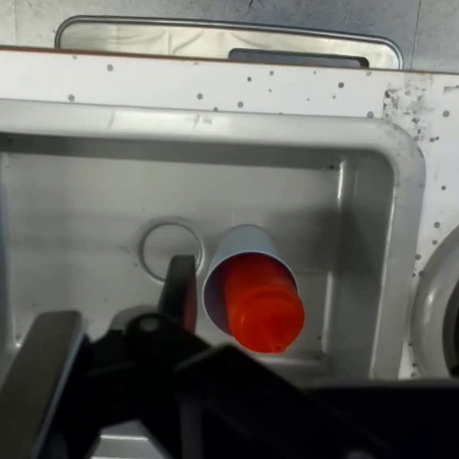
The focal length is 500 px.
<question>Hey, how wide's the red squeeze bottle seen at (262,298)?
Options: 1.6 centimetres | 6.9 centimetres | 3.3 centimetres | 0.8 centimetres</question>
<answer>3.3 centimetres</answer>
<question>Estimate how far from the lens the red squeeze bottle seen at (262,298) is.
Options: 22.3 centimetres | 33.0 centimetres | 15.1 centimetres</question>
<answer>22.3 centimetres</answer>
<question>How long is the red squeeze bottle seen at (262,298), measured along its longest visible side?
Options: 1.4 centimetres | 5.1 centimetres | 2.7 centimetres</question>
<answer>5.1 centimetres</answer>
